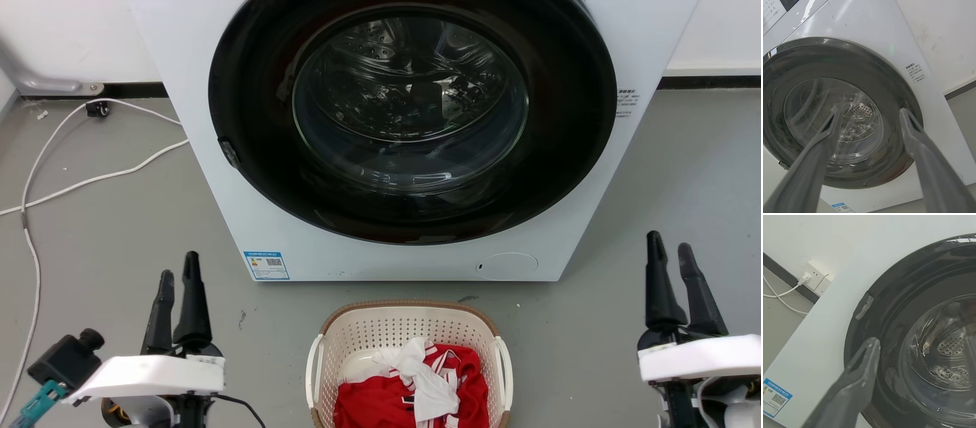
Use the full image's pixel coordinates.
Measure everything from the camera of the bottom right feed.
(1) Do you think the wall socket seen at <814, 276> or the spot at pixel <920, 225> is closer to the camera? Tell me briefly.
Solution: Looks like the spot at pixel <920, 225>.
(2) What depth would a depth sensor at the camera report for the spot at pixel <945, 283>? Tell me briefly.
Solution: Looks like 34.5 cm.
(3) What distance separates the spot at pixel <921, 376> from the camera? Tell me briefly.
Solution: Estimated at 47.8 cm.
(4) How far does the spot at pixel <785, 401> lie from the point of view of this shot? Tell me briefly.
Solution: 59.3 cm or so.
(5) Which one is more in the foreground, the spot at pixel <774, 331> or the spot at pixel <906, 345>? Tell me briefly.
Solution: the spot at pixel <906, 345>
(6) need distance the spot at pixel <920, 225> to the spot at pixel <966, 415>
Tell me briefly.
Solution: Roughly 41.6 cm.
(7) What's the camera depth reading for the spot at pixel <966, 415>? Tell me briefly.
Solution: Approximately 46.0 cm.
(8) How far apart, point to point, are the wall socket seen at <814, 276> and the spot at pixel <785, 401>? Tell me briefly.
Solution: I get 65.8 cm.
